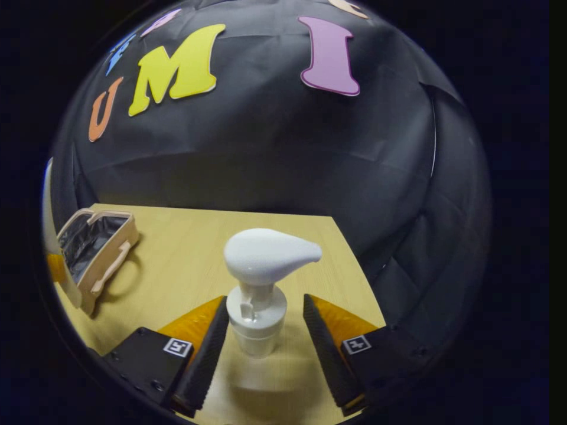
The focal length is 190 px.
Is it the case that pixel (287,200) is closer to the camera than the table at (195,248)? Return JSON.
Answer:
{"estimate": false}
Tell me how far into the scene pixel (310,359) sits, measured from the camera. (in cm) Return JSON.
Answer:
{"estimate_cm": 19.1}
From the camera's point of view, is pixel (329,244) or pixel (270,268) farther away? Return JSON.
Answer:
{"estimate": "pixel (329,244)"}
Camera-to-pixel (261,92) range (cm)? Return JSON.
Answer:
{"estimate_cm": 44.6}
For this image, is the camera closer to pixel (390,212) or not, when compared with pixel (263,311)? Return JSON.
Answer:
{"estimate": false}
